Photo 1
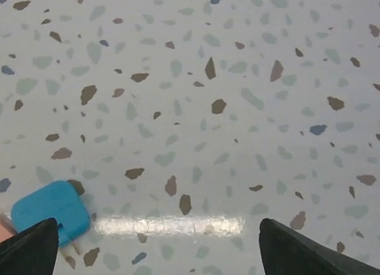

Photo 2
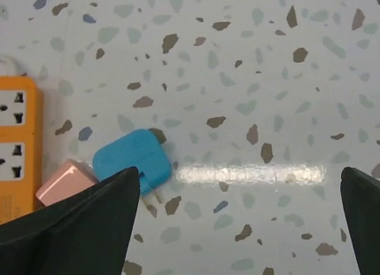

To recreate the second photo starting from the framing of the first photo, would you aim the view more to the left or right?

Left

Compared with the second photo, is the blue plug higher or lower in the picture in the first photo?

Lower

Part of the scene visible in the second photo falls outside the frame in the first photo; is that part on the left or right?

Left

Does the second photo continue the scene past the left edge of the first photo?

Yes

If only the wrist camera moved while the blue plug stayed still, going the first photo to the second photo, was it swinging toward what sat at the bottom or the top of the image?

The bottom

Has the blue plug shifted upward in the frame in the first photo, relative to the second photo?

No

